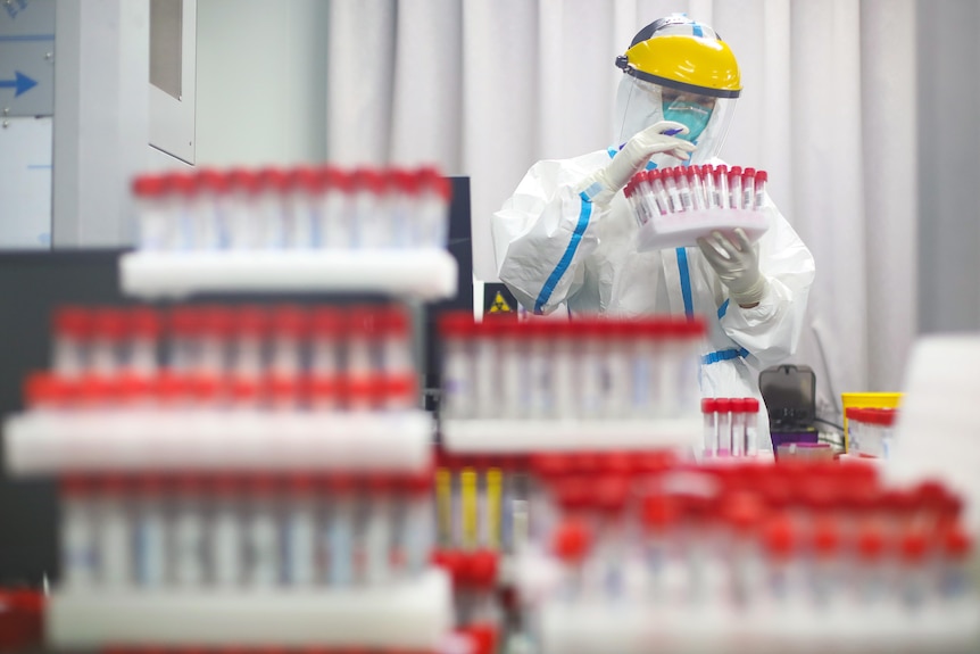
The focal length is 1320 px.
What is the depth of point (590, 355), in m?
1.659
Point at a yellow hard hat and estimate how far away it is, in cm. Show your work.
Pixel: (684, 64)
Opposite edges: (617, 57), (740, 75)
Size in pixels = sqrt((740 - 617)^2 + (75 - 57)^2) = 124 px
Real size: about 23.6 cm
Distance from the camera = focal length * real size / size in pixels = 1320 * 23.6 / 124 = 251.2 cm
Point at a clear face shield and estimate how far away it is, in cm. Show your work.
Pixel: (675, 109)
Opposite edges: (616, 101), (727, 131)
Size in pixels = sqrt((727 - 616)^2 + (131 - 101)^2) = 115 px
Real size: about 22.5 cm
Distance from the camera = focal length * real size / size in pixels = 1320 * 22.5 / 115 = 258.3 cm
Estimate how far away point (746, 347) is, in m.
2.599
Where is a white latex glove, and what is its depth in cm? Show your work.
Pixel: (640, 156)
Opposite edges: (582, 189), (686, 127)
Size in pixels = sqrt((686 - 582)^2 + (189 - 127)^2) = 121 px
Real size: about 22.9 cm
Distance from the camera = focal length * real size / size in pixels = 1320 * 22.9 / 121 = 249.8 cm
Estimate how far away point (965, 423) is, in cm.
160.0
